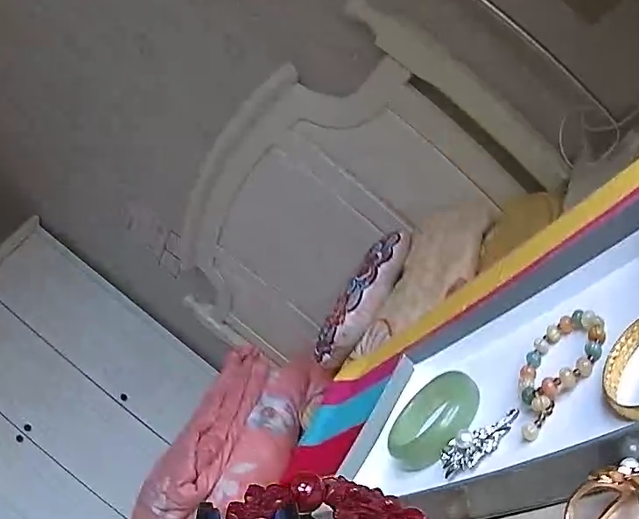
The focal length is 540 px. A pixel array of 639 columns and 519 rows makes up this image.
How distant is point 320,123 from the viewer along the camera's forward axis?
1.34m

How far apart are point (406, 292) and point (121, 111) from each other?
1208 mm

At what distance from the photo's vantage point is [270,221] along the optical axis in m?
1.67

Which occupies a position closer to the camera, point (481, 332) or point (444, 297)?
point (481, 332)

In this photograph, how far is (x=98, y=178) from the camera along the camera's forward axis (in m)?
2.07

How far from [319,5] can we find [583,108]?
2.003 feet

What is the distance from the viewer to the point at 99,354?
7.856ft

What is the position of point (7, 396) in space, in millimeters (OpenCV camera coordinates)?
(-1419, 571, 2112)

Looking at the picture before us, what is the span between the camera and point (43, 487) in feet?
6.51

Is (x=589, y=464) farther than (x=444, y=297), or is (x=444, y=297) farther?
(x=444, y=297)

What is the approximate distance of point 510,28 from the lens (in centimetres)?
91.7

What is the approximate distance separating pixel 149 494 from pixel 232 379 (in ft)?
1.34

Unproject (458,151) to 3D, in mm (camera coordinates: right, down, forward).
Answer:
(317, -255, 1199)

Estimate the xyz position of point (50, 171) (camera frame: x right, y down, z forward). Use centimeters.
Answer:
(-120.0, -45.5, 225.1)

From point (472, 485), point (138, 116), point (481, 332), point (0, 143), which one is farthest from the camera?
point (0, 143)

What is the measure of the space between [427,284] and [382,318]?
0.12 m

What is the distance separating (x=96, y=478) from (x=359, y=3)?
2.13 m

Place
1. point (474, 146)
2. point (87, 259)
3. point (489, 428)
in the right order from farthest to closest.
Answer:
point (87, 259)
point (474, 146)
point (489, 428)

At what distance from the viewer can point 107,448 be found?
2.20m

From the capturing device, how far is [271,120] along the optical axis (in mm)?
1411

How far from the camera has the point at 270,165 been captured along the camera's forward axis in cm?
151.8

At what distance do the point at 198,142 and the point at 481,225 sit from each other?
0.92m

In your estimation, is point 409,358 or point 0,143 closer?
point 409,358
